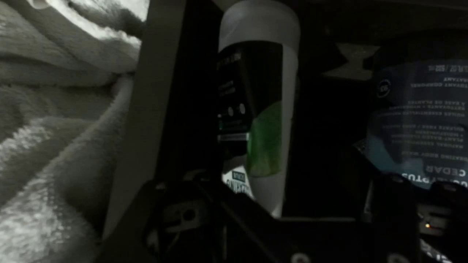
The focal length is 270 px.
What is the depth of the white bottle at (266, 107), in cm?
13.7
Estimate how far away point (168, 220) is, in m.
0.103
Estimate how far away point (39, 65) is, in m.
0.159
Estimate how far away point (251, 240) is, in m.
0.079
